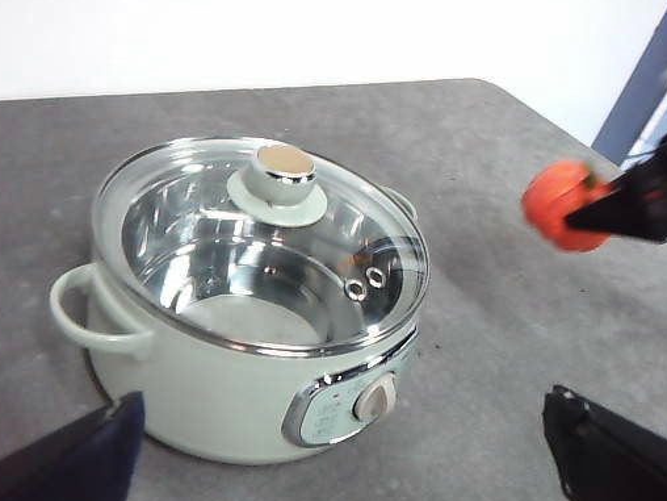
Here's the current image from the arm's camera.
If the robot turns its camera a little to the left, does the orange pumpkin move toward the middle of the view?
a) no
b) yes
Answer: a
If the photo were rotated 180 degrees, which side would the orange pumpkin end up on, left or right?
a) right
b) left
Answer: b
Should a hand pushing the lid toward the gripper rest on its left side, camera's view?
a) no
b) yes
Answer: b
